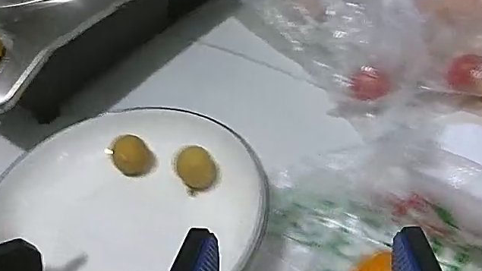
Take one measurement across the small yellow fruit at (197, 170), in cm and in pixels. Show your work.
True size: about 2.7 cm
Edges: (183, 149), (208, 187)
Size in pixels = sqrt((208 - 183)^2 + (187 - 149)^2) = 45 px
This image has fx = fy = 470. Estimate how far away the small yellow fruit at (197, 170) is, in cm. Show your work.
Distance from the camera = focal length * true size / size in pixels = 470 * 2.7 / 45 = 28.2 cm
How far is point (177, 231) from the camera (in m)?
0.251
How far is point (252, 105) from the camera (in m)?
0.355
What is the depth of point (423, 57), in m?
0.319
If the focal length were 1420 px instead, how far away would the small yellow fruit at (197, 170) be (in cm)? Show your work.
Distance from the camera = focal length * true size / size in pixels = 1420 * 2.7 / 45 = 85.2 cm
